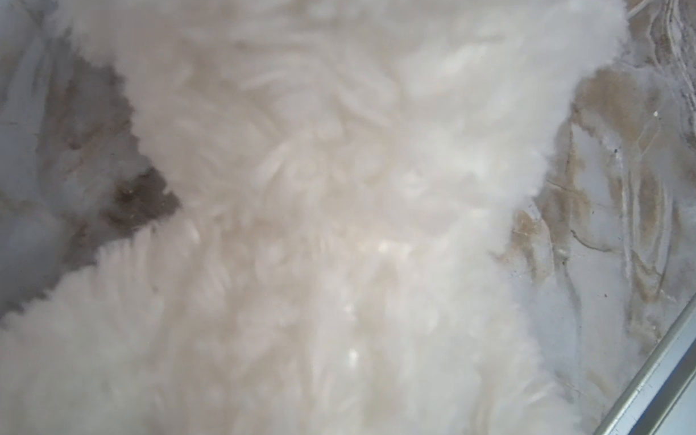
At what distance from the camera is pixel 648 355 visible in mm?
175

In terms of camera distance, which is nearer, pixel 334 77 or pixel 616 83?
pixel 334 77

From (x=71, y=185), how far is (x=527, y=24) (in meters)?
0.137

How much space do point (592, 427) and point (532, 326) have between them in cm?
4.9

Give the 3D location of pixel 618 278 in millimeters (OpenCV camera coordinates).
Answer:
(116, 25, 174)

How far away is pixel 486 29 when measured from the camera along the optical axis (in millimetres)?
56

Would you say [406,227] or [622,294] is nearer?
[406,227]

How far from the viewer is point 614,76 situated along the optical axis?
18.3 cm

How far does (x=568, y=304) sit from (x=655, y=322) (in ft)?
0.145

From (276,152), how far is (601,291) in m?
0.169

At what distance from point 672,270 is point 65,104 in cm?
25.4

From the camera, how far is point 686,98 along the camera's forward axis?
191 mm

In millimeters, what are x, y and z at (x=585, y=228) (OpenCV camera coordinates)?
(101, 5, 172)

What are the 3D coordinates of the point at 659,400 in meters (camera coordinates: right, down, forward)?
(0.135, 0.075, 0.174)

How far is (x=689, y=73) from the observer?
0.193m

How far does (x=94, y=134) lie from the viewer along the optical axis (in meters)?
0.127

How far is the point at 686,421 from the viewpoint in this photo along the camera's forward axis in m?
0.176

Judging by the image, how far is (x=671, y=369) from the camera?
0.177 m

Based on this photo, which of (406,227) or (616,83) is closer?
(406,227)

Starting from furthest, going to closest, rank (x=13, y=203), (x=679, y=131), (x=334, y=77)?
1. (x=679, y=131)
2. (x=13, y=203)
3. (x=334, y=77)

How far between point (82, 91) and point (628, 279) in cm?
22.7

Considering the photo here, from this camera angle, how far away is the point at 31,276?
0.118 m

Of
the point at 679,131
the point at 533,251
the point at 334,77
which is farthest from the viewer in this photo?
the point at 679,131
